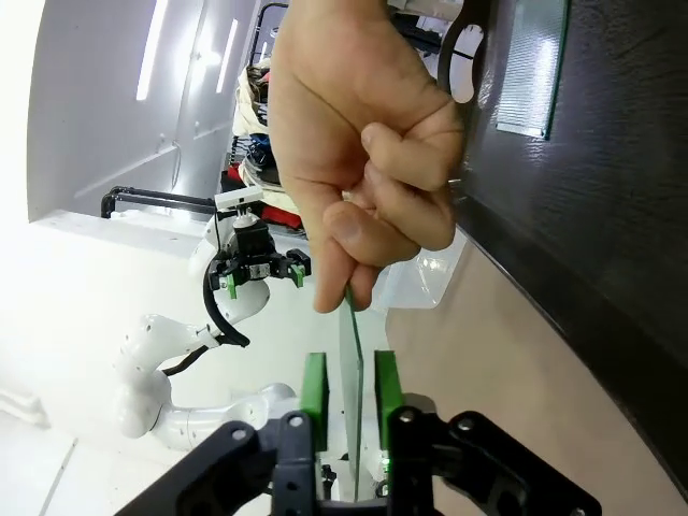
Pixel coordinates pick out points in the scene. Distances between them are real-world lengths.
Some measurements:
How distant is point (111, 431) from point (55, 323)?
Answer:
94 cm.
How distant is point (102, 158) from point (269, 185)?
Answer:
147 cm.
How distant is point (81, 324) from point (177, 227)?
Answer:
82 cm.
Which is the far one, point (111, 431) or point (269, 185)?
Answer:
Point (111, 431).
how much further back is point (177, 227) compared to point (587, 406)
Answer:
171 cm.
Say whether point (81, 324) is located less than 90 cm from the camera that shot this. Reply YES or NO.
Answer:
NO.
